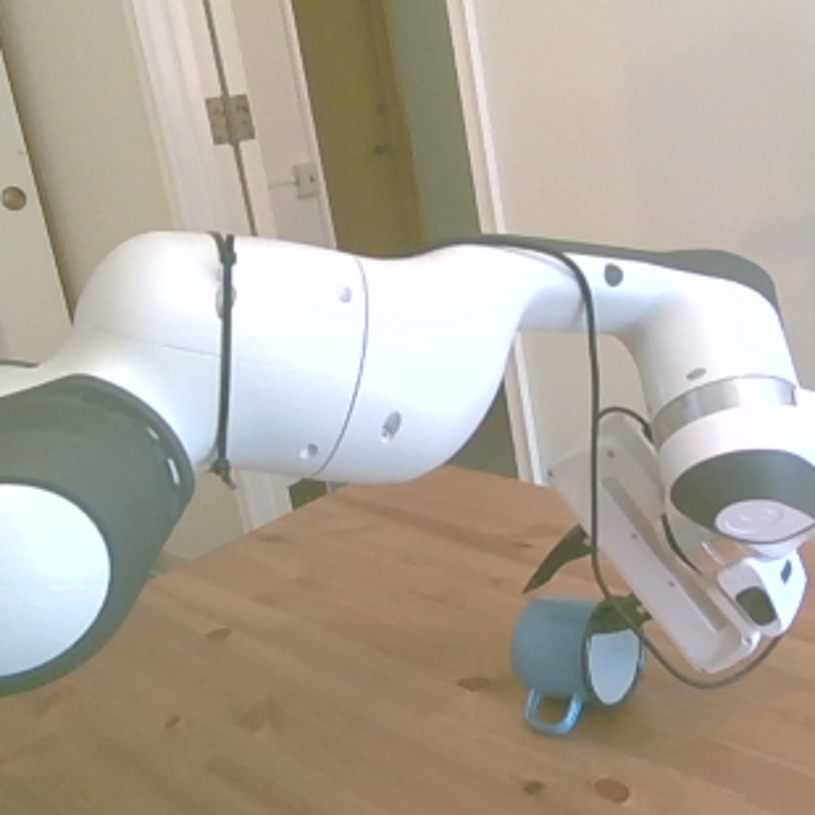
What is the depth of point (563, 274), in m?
0.579
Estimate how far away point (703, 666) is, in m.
0.766
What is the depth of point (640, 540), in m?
0.752
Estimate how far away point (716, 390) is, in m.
0.597
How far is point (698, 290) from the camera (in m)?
0.630
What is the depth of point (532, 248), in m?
0.573
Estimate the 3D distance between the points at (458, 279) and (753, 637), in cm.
37.3
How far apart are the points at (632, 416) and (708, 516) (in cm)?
15.5
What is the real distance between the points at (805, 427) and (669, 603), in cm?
22.5
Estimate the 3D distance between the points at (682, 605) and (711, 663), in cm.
4.9
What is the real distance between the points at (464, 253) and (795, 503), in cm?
23.4
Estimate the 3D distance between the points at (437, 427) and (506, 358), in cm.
5.3
